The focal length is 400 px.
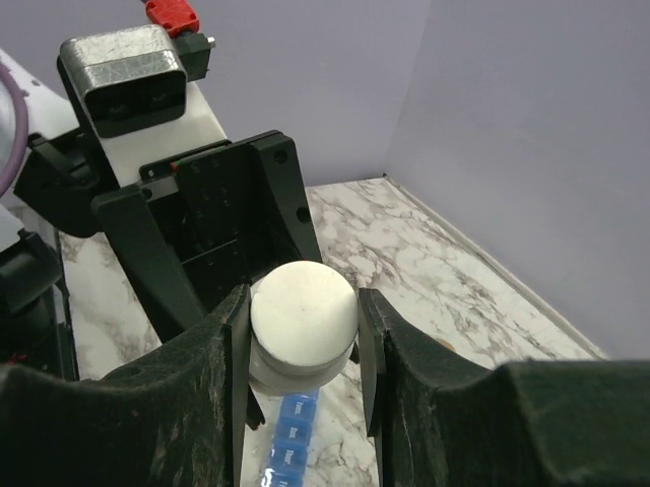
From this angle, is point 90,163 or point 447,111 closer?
point 90,163

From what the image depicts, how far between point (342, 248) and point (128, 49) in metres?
0.608

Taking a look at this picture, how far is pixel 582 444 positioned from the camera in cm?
3.1

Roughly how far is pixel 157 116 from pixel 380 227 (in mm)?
667

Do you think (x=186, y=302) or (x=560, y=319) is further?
(x=560, y=319)

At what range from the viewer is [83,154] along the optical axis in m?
0.272

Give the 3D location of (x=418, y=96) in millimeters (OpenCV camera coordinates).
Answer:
(210, -339, 909)

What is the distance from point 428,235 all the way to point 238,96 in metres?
0.466

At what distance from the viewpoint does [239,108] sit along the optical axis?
0.748 m

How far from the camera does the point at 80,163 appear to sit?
0.280 meters

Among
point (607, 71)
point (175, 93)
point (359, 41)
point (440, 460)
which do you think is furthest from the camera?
point (359, 41)

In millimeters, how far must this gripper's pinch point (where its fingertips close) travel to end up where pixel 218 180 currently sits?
93

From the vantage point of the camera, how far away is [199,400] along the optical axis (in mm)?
70

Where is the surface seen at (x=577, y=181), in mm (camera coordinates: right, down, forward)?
(416, -107, 657)

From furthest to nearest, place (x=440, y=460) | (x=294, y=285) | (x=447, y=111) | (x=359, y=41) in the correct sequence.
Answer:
(x=447, y=111)
(x=359, y=41)
(x=294, y=285)
(x=440, y=460)

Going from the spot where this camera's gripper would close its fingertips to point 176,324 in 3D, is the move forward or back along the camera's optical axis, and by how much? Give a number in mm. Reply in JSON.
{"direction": "forward", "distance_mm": 34}

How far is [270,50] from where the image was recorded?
28.03 inches

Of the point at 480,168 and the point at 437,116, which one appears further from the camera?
the point at 437,116

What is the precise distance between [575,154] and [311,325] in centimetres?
68.4

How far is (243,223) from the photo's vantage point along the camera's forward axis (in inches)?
8.93

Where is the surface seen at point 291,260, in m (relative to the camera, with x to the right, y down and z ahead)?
(-0.020, 0.008, 0.225)

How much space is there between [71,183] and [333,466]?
37.8 cm

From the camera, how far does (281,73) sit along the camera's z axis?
749mm

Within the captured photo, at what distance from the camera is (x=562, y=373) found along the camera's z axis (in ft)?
0.114

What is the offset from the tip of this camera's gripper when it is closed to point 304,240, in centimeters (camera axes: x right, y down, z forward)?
(-0.5, -2.1, 6.5)

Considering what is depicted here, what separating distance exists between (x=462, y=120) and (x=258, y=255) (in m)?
0.716

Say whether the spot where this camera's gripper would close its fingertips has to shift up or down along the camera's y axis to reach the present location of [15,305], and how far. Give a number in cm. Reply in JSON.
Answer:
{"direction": "down", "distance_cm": 4.3}
